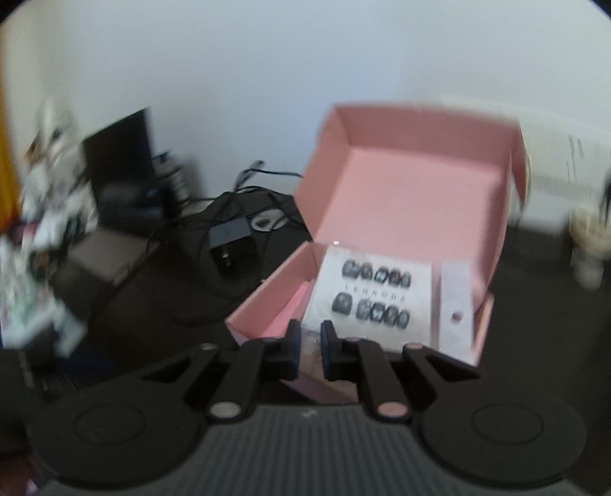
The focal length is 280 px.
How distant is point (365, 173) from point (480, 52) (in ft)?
0.796

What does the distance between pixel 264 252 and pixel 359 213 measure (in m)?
0.167

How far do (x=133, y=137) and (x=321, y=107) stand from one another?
32.5 cm

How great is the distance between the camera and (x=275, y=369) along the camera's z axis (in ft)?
0.288

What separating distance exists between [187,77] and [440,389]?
603 mm

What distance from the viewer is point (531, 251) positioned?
283 mm

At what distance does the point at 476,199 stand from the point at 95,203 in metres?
0.797

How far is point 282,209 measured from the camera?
446mm

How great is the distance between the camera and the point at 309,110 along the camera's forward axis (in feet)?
1.290

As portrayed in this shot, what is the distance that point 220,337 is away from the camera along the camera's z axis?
274 millimetres

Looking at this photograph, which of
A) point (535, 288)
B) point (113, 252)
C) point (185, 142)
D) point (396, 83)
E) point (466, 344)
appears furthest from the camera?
point (185, 142)

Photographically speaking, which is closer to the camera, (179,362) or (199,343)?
(179,362)

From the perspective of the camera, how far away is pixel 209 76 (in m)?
0.414

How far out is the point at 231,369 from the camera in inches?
2.89

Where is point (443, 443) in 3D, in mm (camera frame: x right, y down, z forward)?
(26, 35, 42)

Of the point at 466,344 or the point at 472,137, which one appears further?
the point at 472,137

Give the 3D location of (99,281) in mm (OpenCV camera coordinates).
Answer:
(-370, 35, 402)

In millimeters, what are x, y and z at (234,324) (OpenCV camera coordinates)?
(-58, 49, 214)

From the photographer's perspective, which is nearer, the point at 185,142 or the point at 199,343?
the point at 199,343

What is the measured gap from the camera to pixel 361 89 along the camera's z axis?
0.338 m

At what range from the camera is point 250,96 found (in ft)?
1.358

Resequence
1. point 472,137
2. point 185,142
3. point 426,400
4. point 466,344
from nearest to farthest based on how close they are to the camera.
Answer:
1. point 426,400
2. point 466,344
3. point 472,137
4. point 185,142

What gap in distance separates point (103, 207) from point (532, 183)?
857 millimetres
